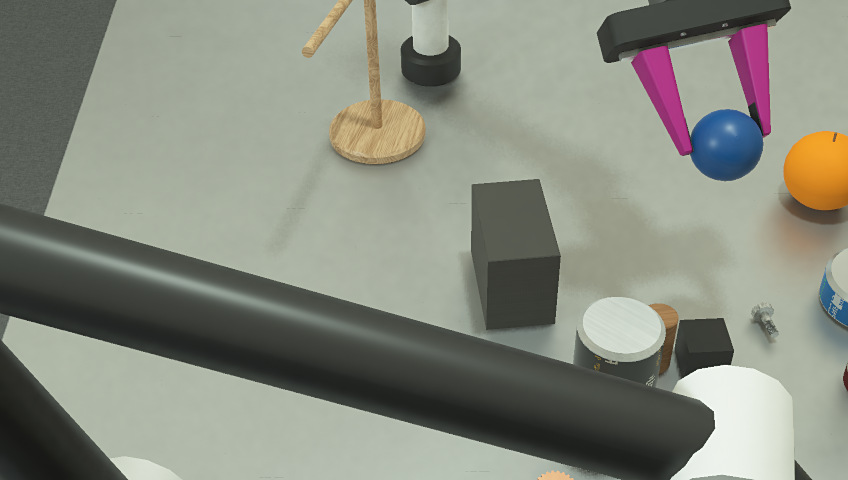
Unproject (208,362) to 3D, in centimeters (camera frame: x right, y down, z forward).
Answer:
(-10.3, 5.8, 54.4)

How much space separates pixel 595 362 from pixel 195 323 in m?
0.393

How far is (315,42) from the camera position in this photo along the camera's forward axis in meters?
0.950

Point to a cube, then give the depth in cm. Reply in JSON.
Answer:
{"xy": [702, 345], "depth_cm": 94.9}

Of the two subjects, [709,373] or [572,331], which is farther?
[572,331]

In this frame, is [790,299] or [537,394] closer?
[537,394]

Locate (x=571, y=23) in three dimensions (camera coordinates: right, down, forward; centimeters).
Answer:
(18.0, -26.4, 139.2)

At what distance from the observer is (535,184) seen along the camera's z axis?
3.392 ft

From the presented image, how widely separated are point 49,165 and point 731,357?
211.8cm

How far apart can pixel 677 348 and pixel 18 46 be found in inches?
101.11

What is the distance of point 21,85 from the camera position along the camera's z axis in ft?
9.711

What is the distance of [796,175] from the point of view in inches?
43.25

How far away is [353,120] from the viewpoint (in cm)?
123.1

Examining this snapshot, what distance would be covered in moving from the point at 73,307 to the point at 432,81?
2.655ft

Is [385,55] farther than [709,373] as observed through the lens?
Yes

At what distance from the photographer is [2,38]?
10.268 ft

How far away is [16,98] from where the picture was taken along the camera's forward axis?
9.571 feet

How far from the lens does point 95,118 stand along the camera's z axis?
4.156ft

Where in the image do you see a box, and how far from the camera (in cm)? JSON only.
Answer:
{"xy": [514, 254], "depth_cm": 96.6}
